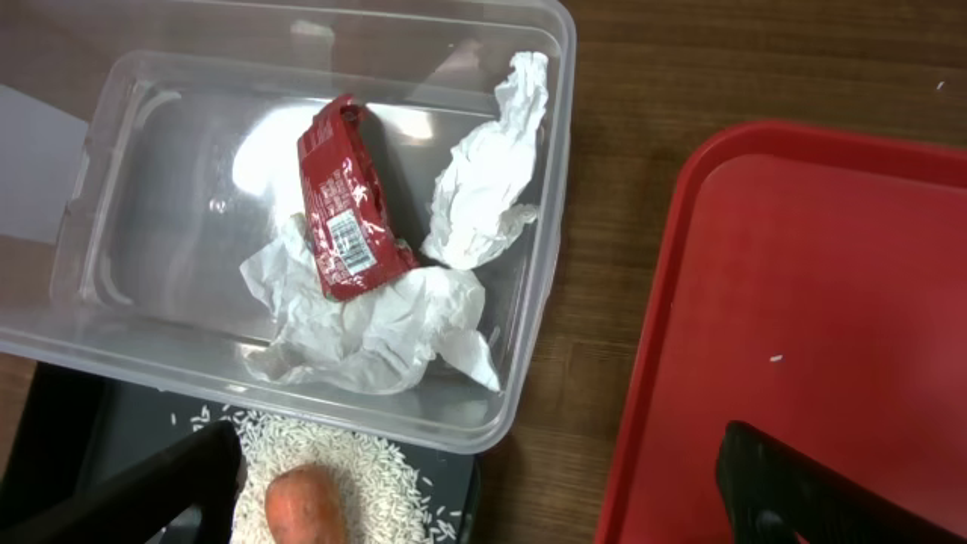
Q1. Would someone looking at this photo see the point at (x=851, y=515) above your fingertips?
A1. no

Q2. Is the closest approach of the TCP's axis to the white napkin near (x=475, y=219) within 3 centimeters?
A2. yes

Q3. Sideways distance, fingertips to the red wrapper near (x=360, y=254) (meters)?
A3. left by 0.066 meters

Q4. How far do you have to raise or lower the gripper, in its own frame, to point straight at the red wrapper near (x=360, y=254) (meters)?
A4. down by 0.034 meters

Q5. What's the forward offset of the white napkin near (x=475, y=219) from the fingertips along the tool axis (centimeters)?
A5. 17.1 centimeters

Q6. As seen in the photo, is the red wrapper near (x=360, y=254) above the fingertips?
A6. yes

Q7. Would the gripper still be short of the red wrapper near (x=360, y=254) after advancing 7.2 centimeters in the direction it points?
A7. yes

